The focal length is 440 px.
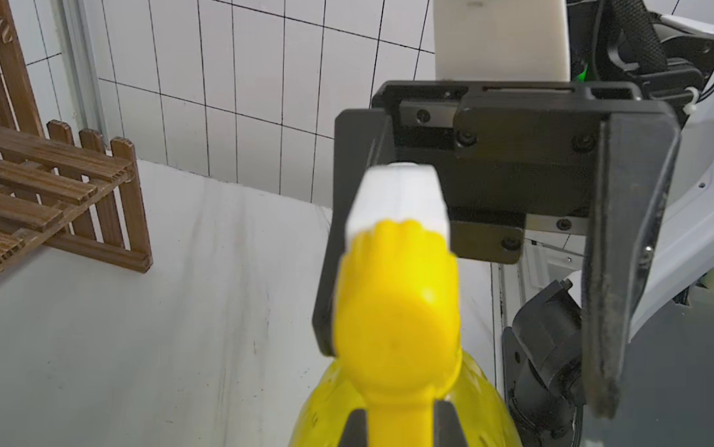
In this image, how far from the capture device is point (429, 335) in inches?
2.60

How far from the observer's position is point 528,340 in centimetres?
42.1

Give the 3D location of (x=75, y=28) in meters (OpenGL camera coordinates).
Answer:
(-0.416, 0.274, -0.655)

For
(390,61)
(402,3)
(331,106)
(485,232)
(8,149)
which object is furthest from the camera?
(331,106)

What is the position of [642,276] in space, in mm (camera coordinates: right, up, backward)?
(69, -12, -104)

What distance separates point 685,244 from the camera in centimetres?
35.7

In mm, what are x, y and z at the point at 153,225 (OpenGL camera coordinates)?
(-270, 0, -612)

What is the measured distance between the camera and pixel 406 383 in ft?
0.23

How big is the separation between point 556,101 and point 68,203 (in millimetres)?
429

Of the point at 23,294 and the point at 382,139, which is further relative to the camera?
the point at 23,294

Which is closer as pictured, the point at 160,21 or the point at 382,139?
the point at 382,139

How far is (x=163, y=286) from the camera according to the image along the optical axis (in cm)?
53.9

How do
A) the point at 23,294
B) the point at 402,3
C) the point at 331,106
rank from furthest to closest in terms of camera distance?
the point at 331,106 → the point at 402,3 → the point at 23,294

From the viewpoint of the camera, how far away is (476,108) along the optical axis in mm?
140

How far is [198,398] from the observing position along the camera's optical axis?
45.1cm

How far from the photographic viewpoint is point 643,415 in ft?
1.65

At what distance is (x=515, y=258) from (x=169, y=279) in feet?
1.56

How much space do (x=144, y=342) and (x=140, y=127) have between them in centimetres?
39.3

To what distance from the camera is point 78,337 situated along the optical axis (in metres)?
0.48

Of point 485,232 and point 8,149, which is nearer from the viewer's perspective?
point 485,232

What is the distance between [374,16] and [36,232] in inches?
17.34

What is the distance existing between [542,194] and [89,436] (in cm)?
43.2

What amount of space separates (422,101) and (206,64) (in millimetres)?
596
